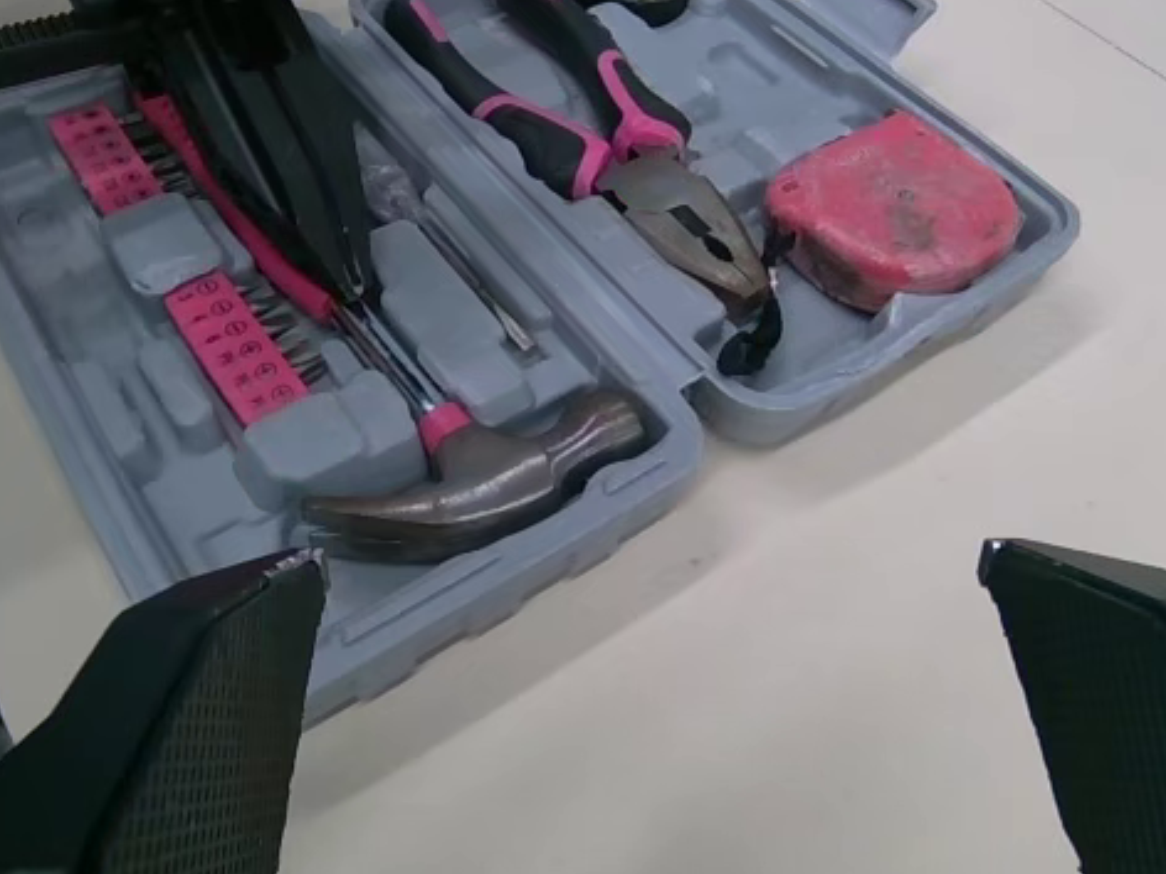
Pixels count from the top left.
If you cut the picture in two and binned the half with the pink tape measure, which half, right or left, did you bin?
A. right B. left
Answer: A
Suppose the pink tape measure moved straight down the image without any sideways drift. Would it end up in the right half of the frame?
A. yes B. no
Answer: A
